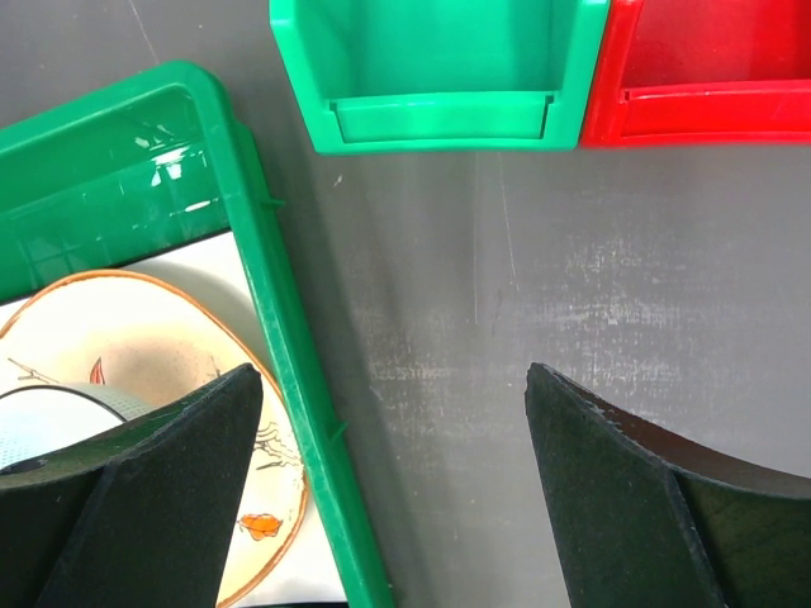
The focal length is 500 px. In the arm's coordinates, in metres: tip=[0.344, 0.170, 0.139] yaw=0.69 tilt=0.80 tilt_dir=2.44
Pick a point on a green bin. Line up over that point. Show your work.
Green bin: at (389, 75)
Where the gripper would land: (435, 326)
Offset right in the image ≈ -0.024 m
Offset up in the image ≈ 0.130 m
Image right, in the arm's axes = (cos(yaw), sin(yaw)) = (cos(0.69), sin(0.69)) = (0.771, 0.637)
Image up, in the arm's axes = (-sin(yaw), cos(yaw)) = (-0.637, 0.771)
Move = offset right × image right + offset up × image up = -0.024 × (0.771, 0.637) + 0.130 × (-0.637, 0.771) = (-0.101, 0.085) m
Goal = tip + move = (0.344, 0.170) + (-0.101, 0.085) = (0.243, 0.255) m
Length of the move = √((-0.101)² + 0.085²) = 0.132 m
Lined up to begin with (within 0.02 m)? 0.132 ≥ 0.02, so no
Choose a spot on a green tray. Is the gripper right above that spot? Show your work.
Green tray: at (140, 170)
Where the gripper would land: (435, 326)
Offset right in the image ≈ -0.169 m
Offset up in the image ≈ 0.085 m
Image right, in the arm's axes = (cos(yaw), sin(yaw)) = (cos(0.69), sin(0.69)) = (0.771, 0.637)
Image up, in the arm's axes = (-sin(yaw), cos(yaw)) = (-0.637, 0.771)
Move = offset right × image right + offset up × image up = -0.169 × (0.771, 0.637) + 0.085 × (-0.637, 0.771) = (-0.184, -0.042) m
Goal = tip + move = (0.344, 0.170) + (-0.184, -0.042) = (0.160, 0.128) m
Length of the move = √((-0.184)² + (-0.042)²) = 0.189 m
Lined up (within 0.02 m)? 0.189 ≥ 0.02, so no
